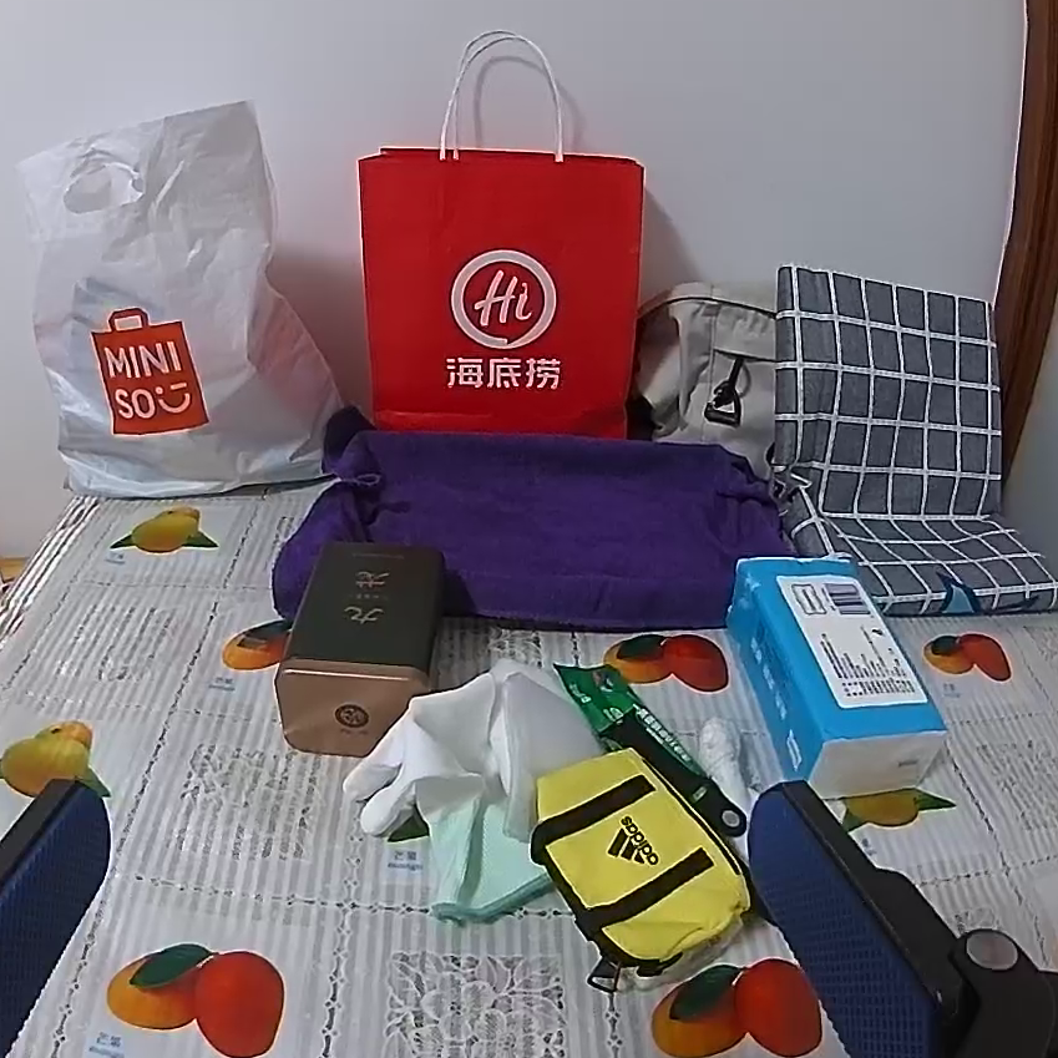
(1) After a vertical flip of this frame, where would the white plastic bag @ column 171, row 327 appear: left or right?
A. left
B. right
Solution: A
(2) If the two vertical halves of the frame changed places, would the white plastic bag @ column 171, row 327 be found to the right of the centre line?
A. no
B. yes
Solution: B
